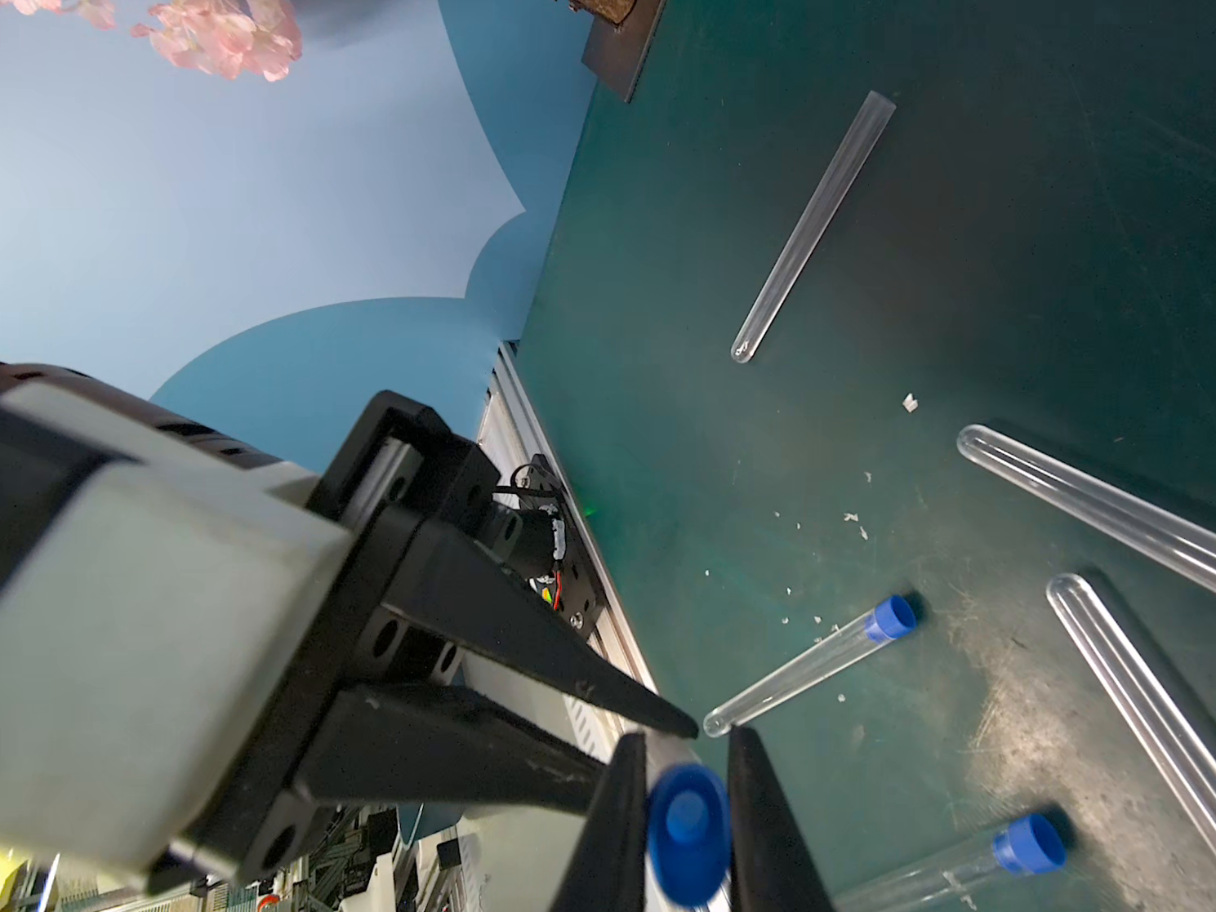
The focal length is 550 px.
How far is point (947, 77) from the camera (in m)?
0.26
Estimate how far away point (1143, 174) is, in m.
0.19
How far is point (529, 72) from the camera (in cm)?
55.6
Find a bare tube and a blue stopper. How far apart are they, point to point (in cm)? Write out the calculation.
Bare tube: pixel (1087, 493), depth ≈ 19.8 cm
Blue stopper: pixel (1027, 847), depth ≈ 19.6 cm
Offset in the image plane ≈ 12.0 cm
Depth offset = 19.8 − 19.6 = 0.2 cm
Distance = √(offset in the image plane² + depth offset²) = √(12.0² + 0.2²) = 12.0 cm
